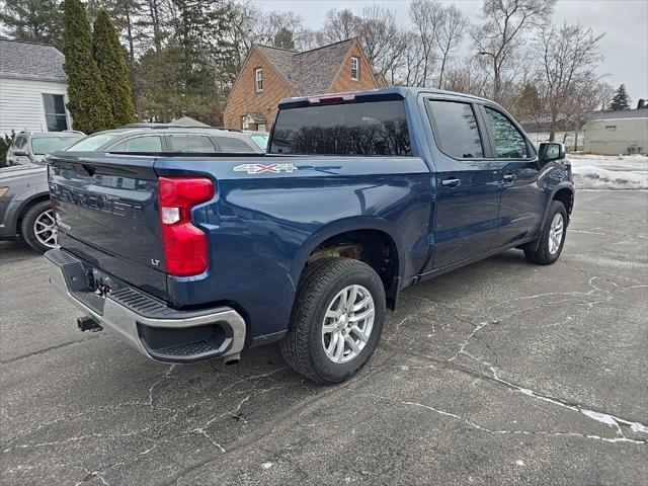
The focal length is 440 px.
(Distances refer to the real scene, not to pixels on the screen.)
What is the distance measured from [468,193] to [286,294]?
6.73 ft

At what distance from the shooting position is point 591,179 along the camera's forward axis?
1527 cm

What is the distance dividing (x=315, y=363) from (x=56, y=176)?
216 cm

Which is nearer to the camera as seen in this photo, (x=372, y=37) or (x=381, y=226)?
(x=381, y=226)

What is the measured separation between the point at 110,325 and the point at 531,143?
4.47 meters

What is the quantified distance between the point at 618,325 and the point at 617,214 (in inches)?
283

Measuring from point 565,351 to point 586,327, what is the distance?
617 millimetres

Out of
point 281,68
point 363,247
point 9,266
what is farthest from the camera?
point 281,68

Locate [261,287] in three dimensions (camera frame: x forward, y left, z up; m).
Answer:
(2.35, 0.33, -0.23)

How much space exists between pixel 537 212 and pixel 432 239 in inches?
85.3

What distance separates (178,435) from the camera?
245 cm

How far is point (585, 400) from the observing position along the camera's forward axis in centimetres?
273

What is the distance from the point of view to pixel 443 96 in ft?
12.3

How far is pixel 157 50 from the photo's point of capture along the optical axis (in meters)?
33.3

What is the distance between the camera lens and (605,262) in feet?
19.3

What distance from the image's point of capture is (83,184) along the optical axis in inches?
105

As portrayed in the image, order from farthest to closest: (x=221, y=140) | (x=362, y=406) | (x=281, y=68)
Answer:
(x=281, y=68), (x=221, y=140), (x=362, y=406)

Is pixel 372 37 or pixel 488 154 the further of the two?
pixel 372 37

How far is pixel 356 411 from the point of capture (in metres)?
2.65

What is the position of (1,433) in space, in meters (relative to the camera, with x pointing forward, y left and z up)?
(2.51, 1.83, -1.08)

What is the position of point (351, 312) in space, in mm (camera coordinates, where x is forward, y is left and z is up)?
(2934, -185, -460)

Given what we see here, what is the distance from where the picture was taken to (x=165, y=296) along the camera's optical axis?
2.23 meters

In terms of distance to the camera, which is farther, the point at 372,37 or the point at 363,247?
the point at 372,37
